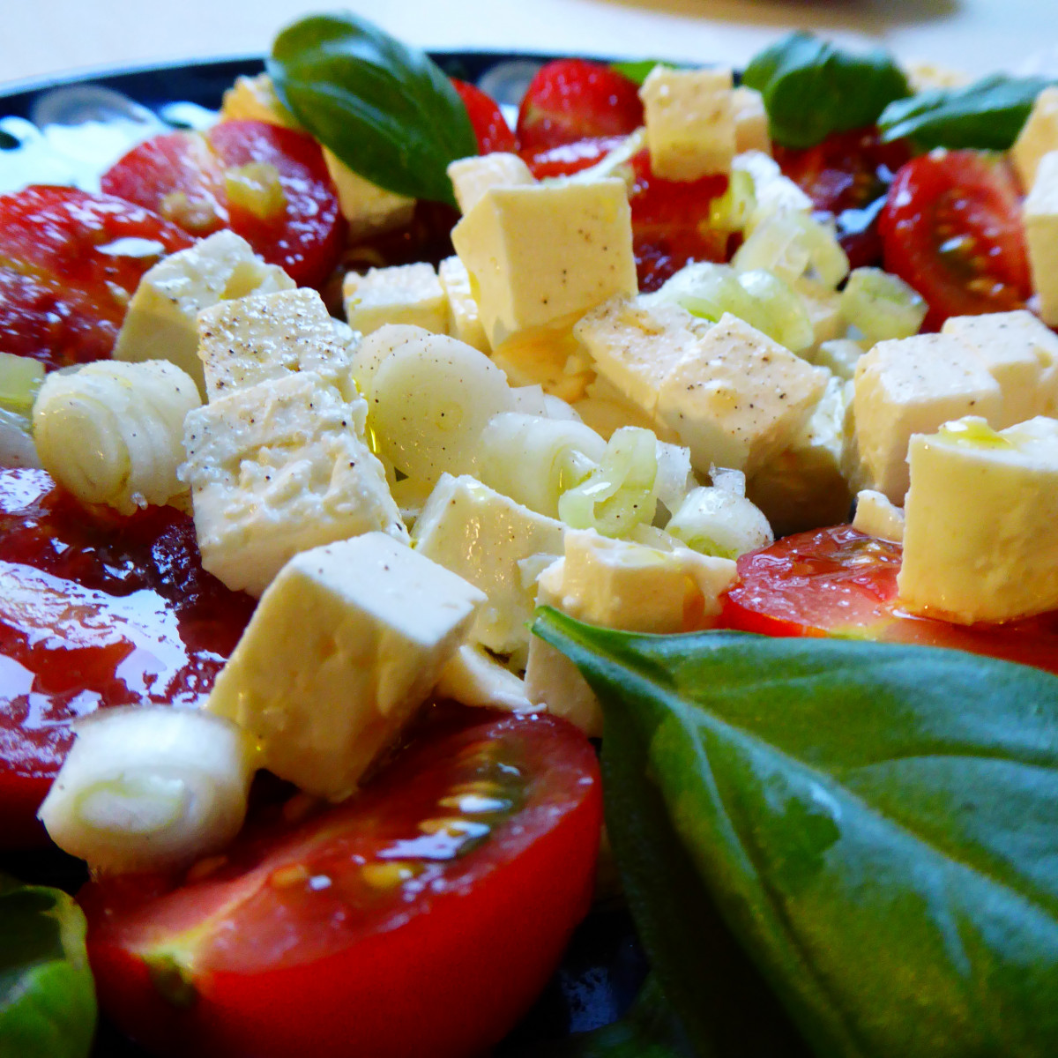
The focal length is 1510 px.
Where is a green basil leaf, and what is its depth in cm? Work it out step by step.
Position in the image: (372, 102)
Opposite edges: (284, 31), (453, 196)
Apparent span = √((453 − 284)² + (196 − 31)²) = 236 px
Actual span ≈ 3.4 cm
Depth = focal length × actual span ÷ apparent span = 1510 × 3.4 ÷ 236 = 21.8 cm
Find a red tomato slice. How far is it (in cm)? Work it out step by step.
Position in the image: (265, 199)
Opposite edges: (126, 154), (342, 224)
Apparent span = √((342 − 126)² + (224 − 154)²) = 227 px
Actual span ≈ 3.1 cm
Depth = focal length × actual span ÷ apparent span = 1510 × 3.1 ÷ 227 = 20.6 cm
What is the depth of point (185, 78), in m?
0.237
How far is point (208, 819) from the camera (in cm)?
13.5
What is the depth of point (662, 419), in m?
0.175
